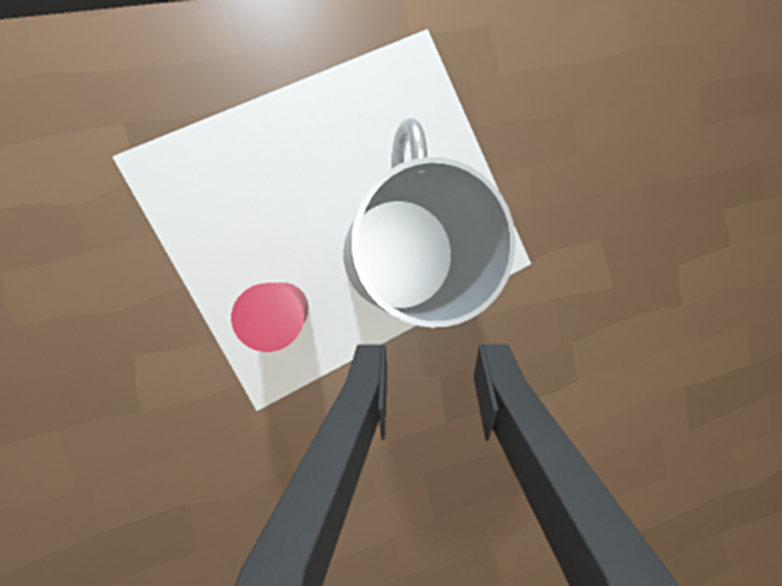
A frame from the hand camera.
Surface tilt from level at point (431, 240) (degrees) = 0
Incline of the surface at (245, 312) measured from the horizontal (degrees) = 0
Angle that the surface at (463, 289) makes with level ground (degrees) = 90
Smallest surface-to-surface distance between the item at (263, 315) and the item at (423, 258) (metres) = 0.04
